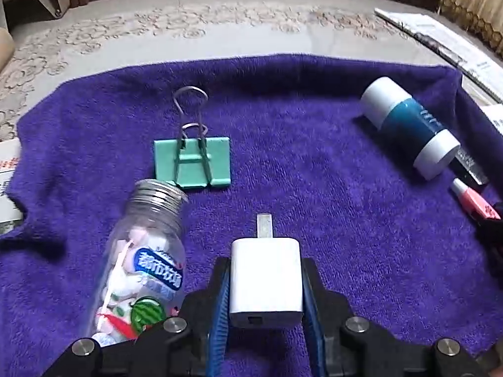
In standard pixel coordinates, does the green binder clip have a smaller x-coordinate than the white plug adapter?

Yes.

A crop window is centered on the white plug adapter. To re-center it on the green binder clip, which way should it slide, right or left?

Left.

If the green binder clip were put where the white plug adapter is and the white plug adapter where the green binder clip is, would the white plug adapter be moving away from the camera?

Yes.

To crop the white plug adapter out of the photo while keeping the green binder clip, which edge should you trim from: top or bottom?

Bottom.

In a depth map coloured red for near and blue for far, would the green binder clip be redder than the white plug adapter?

No.

